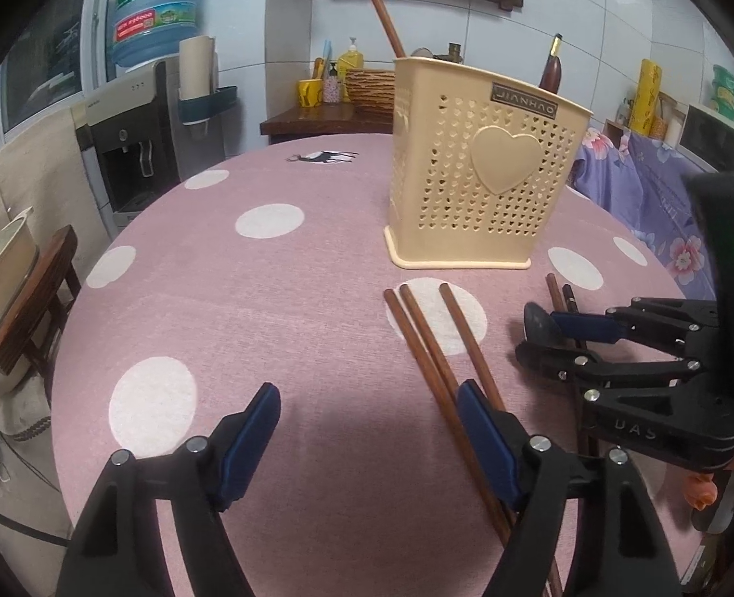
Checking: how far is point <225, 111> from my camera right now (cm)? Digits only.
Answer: 70.2
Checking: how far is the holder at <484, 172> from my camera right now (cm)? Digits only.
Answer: 17.4
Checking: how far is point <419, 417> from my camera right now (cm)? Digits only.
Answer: 14.4
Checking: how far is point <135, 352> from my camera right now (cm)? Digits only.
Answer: 15.7
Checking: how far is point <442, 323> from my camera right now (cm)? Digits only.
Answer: 19.1
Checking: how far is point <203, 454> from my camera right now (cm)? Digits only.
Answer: 6.3
